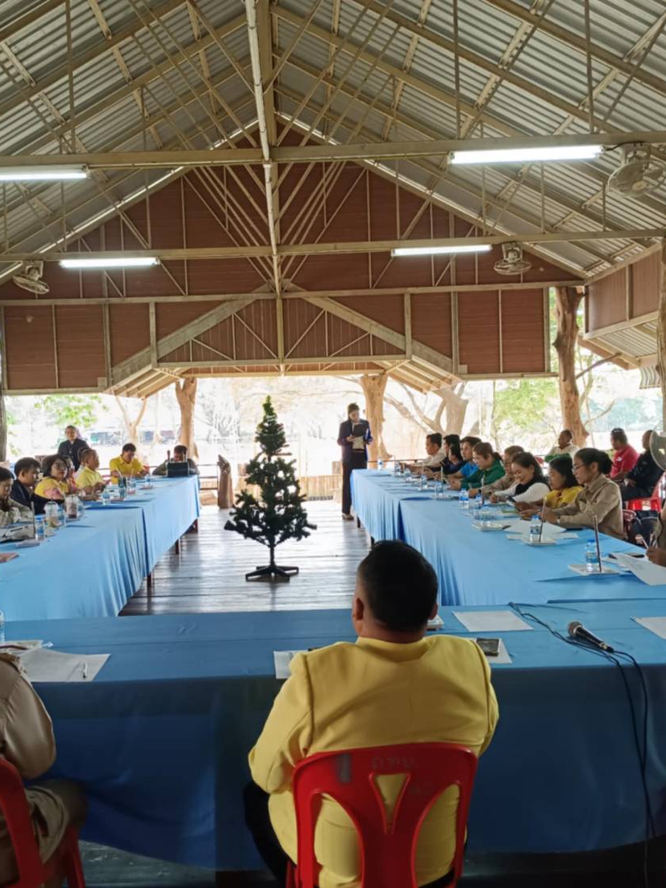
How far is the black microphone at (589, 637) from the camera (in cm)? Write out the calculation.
Edges: (570, 622), (612, 653)
Real size across the line of sight ≈ 16.3 cm
Size in pixels = √((612 - 570)² + (653 - 622)²) = 52 px
Focal length ≈ 800 px
Distance = focal length · real size / size in pixels = 800 · 16.3 / 52 = 250.8 cm
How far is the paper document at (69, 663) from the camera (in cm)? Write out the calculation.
Edges: (19, 663), (105, 663)
Real size across the line of sight ≈ 25.3 cm
Size in pixels = 105 - 19 = 86 px
Distance = focal length · real size / size in pixels = 800 · 25.3 / 86 = 235.3 cm
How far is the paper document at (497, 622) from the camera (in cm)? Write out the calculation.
Edges: (453, 612), (531, 629)
Real size across the line of sight ≈ 27.5 cm
Size in pixels = √((531 - 453)² + (629 - 612)²) = 80 px
Distance = focal length · real size / size in pixels = 800 · 27.5 / 80 = 275.0 cm
